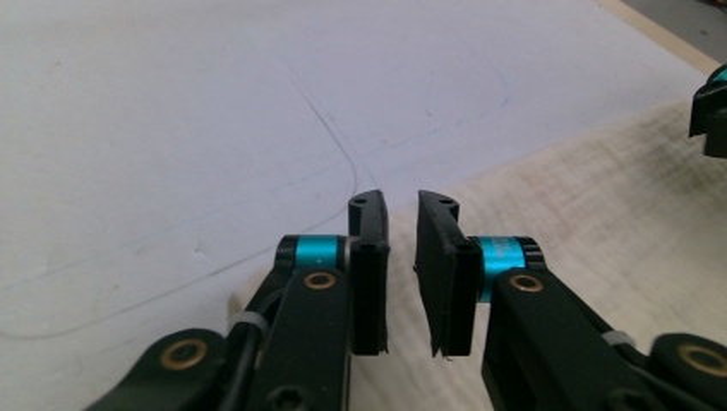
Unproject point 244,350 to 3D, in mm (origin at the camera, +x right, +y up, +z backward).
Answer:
(-19, -23, -59)

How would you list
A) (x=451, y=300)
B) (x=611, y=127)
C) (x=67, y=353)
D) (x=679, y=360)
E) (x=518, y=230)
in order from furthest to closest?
(x=611, y=127) > (x=518, y=230) > (x=67, y=353) > (x=451, y=300) > (x=679, y=360)

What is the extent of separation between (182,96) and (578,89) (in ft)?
0.835

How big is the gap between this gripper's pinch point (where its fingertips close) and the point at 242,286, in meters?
0.062

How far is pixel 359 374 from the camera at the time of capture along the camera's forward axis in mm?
125

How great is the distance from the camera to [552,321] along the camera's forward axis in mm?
58

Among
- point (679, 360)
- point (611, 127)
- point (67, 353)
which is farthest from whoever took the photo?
point (611, 127)

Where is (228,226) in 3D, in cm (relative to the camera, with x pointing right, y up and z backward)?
(-5.3, -0.8, -14.7)

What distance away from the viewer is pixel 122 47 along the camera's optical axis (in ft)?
0.641

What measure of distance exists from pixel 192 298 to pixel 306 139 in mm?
89

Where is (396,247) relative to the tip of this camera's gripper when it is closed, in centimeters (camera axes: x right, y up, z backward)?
(0.4, -1.0, -3.9)

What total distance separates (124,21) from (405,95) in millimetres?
164

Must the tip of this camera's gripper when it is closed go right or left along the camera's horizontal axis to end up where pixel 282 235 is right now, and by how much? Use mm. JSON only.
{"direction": "left", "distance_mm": 42}

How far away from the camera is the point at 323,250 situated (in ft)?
0.264

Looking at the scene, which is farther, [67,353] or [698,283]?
[698,283]

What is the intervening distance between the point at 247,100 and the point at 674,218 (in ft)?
0.775

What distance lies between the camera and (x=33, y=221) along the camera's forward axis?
0.134 m

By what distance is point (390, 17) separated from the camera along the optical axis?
0.265 meters

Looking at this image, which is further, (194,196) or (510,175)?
(510,175)

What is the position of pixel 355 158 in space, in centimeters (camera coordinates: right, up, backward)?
(-0.4, 2.3, -18.2)

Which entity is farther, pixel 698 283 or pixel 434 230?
pixel 698 283

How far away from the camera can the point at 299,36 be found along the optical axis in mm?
230

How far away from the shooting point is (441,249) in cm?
8.0

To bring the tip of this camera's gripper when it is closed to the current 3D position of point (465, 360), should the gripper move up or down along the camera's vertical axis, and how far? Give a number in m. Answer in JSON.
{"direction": "down", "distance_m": 0.045}

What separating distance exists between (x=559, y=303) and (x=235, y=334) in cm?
5.4

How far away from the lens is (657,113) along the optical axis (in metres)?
0.253

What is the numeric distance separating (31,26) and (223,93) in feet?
0.348
